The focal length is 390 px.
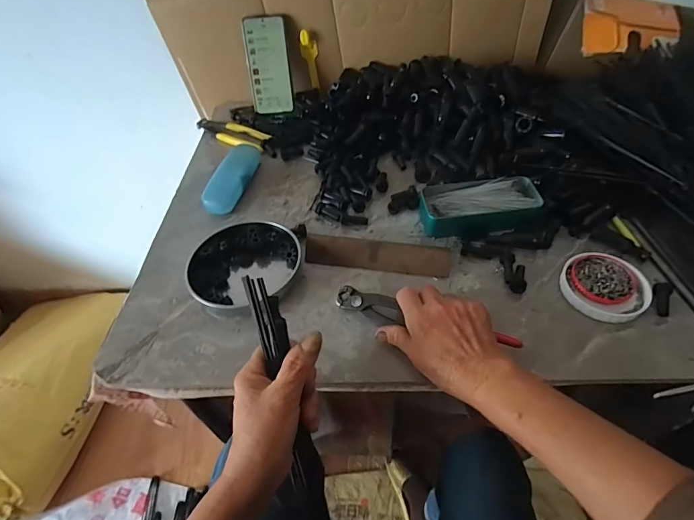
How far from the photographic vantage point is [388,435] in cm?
107.2

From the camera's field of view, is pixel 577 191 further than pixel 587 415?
Yes

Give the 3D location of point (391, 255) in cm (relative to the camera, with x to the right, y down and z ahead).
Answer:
(5.6, -0.5, 48.4)

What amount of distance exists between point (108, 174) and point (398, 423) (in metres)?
1.72

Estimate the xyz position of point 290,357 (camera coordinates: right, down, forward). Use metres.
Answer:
(-0.048, 0.083, 0.332)

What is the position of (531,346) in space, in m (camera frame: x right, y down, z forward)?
(0.199, 0.093, 0.420)

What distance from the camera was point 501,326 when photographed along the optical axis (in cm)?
43.4

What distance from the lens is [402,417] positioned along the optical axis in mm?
1071

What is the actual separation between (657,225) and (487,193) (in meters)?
0.22

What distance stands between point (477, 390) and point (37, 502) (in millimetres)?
1223

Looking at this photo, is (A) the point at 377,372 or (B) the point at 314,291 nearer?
(A) the point at 377,372

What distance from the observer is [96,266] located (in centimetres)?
169.0

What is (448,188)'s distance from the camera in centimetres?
55.3

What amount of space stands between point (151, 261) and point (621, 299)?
0.58 m

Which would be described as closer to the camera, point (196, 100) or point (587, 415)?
point (587, 415)

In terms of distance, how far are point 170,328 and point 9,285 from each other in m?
1.37

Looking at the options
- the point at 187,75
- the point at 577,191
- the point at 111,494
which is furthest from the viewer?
the point at 111,494

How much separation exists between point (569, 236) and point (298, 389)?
1.348ft

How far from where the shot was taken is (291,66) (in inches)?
28.93

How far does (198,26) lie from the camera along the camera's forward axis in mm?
729

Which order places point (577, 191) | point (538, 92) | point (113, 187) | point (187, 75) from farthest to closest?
point (113, 187) → point (187, 75) → point (538, 92) → point (577, 191)

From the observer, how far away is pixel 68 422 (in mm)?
1068

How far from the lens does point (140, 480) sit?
3.530 ft
